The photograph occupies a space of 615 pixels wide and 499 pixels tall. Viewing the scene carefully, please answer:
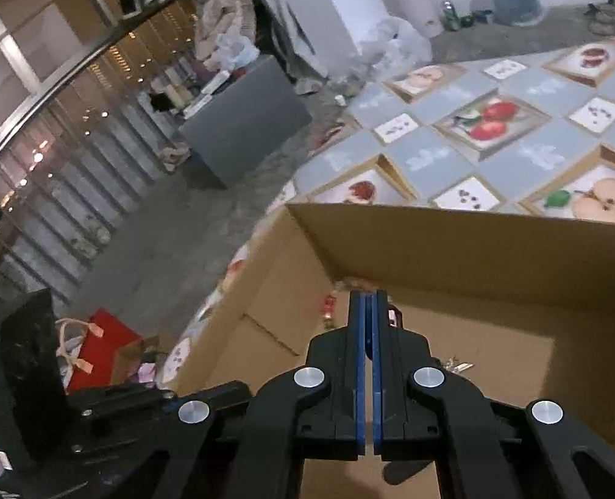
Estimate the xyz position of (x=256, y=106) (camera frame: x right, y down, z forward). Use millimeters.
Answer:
(-247, -641, 1622)

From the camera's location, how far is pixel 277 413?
0.239 feet

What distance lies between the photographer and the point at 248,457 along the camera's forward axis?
6.1 centimetres

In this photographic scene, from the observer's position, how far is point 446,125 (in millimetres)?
492

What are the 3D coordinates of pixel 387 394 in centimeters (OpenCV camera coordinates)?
(1.7, 3.3, 7.9)

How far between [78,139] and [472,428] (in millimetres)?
2678

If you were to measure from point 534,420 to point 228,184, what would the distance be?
1.76 metres

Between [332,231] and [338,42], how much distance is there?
1.76m

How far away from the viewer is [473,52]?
4.920ft

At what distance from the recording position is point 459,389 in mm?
74

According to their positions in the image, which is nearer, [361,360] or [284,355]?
[361,360]

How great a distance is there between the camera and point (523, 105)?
0.43 m

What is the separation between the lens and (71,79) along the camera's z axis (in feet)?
6.34

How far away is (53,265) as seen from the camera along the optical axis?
6.811 feet

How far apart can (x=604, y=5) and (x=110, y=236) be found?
11.070 feet

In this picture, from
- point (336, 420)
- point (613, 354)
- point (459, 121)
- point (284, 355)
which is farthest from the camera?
point (459, 121)

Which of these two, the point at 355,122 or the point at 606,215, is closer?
the point at 606,215

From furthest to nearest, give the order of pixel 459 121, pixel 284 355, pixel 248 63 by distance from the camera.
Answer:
pixel 248 63, pixel 459 121, pixel 284 355

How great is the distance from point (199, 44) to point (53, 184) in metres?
1.30

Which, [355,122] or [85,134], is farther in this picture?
[85,134]

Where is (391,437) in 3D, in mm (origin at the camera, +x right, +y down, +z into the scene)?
(15, 38, 68)

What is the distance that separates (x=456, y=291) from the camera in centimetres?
31.8

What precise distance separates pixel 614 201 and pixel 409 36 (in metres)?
1.73
